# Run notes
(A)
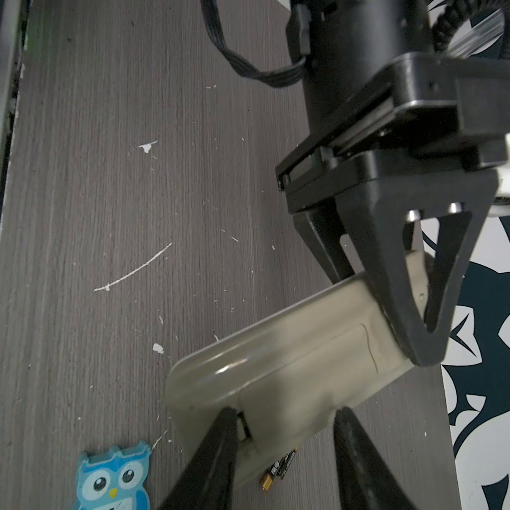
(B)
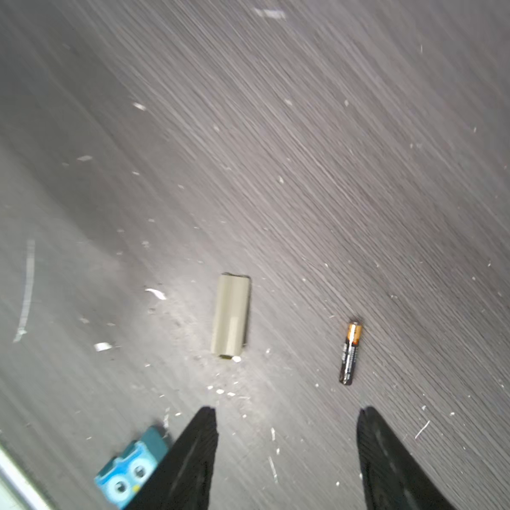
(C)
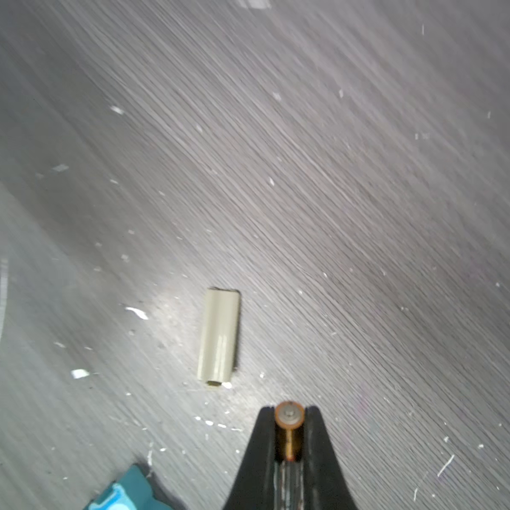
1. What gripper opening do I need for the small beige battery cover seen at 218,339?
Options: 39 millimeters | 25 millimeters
25 millimeters
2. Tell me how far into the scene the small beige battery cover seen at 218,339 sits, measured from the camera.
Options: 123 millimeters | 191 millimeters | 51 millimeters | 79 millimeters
191 millimeters
